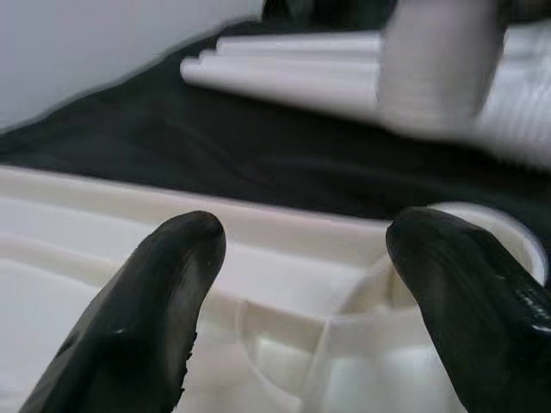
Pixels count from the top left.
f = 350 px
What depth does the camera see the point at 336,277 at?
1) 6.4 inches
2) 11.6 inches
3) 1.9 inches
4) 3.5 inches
1
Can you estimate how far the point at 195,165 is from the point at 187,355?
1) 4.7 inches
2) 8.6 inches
2
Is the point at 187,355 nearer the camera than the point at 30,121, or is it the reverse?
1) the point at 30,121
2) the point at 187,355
2
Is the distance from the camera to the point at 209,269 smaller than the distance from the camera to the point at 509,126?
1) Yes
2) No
1
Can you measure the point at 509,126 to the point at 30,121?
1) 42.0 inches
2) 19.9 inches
2
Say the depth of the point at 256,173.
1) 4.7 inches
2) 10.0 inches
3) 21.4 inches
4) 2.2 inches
2
